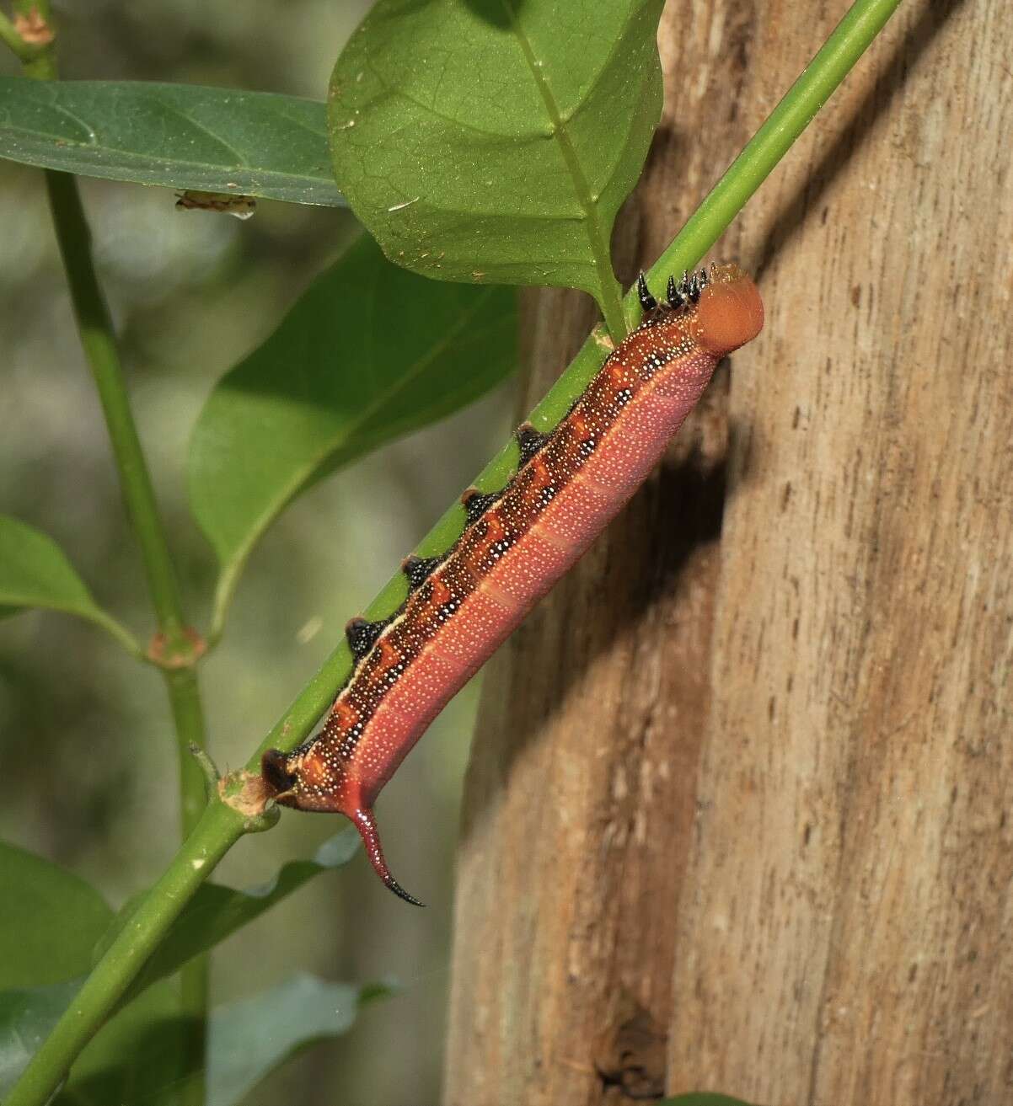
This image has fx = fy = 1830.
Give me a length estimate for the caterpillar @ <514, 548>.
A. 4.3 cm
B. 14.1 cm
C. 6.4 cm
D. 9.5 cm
C. 6.4 cm

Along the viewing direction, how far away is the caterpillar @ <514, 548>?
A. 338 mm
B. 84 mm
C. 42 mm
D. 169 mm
D. 169 mm

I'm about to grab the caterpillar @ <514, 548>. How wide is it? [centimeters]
1.0 cm

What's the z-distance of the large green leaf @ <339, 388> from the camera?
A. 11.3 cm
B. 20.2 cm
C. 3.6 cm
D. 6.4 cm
B. 20.2 cm

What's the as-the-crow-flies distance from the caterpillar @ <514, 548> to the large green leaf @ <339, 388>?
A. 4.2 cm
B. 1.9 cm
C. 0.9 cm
A. 4.2 cm

